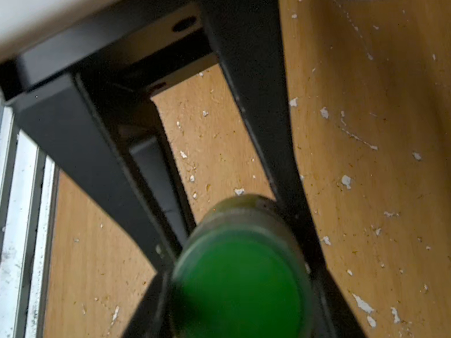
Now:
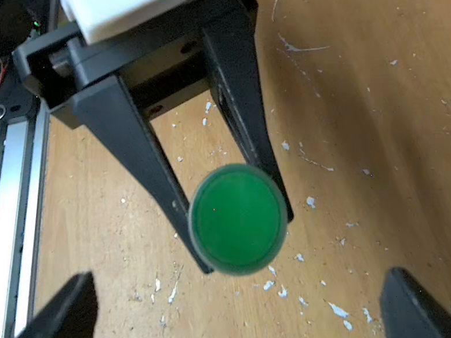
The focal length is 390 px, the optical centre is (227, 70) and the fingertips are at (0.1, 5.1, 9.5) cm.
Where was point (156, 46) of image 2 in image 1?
[134, 27]
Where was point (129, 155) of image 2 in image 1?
[97, 183]
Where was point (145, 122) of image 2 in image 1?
[118, 132]
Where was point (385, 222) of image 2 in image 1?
[432, 218]
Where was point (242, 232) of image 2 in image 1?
[245, 332]
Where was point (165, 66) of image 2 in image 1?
[161, 44]
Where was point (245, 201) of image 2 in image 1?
[249, 285]
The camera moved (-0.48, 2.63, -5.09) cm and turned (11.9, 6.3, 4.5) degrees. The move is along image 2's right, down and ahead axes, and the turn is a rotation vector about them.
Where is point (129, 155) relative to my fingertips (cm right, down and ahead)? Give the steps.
Match in image 1: (97, 183)
Lens distortion: small
Without the rotation = (97, 183) rotated by (-11.9, -6.3, -4.5) degrees = (46, 299)
Disparity in y = 299 - 155 = 144 px
Pixels from centre = 299 - 70 = 229 px
Depth = (focal length * move down - pixels from centre * move ahead) / disparity = (390 * 2.63 - 229 * (-5.09)) / 144 = (1025.7 - (-1165.61)) / 144 = 2191.31 / 144 = 15.2 cm
Right of the camera: about -3.9 cm
Down from the camera: about 3.1 cm
From the fingertips = (right, down, depth) - fingertips = (-3.9, 3.1, 15.2) - (0.1, 5.1, 9.5) = (-4.0, -2.0, 5.7) cm
If I closed now, would that point be between the fingertips? no
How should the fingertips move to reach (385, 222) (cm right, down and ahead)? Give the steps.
Match in image 1: (432, 218)
Lens distortion: small
Without the rotation = (432, 218) rotated by (-11.9, -6.3, -4.5) degrees = (412, 292)
Disparity in y = 292 - 222 = 70 px
Pixels from centre = 292 - 70 = 222 px
Depth = (focal length * move down - pixels from centre * move ahead) / disparity = (390 * 2.63 - 222 * (-5.09)) / 70 = (1025.7 - (-1129.98)) / 70 = 2155.68 / 70 = 30.8 cm
Right of the camera: about 12.5 cm
Down from the camera: about 11.2 cm
From the fingertips = (right, down, depth) - fingertips = (12.5, 11.2, 30.8) - (0.1, 5.1, 9.5) = (12.4, 6.1, 21.3) cm
If I closed now, would that point be between the fingertips? no
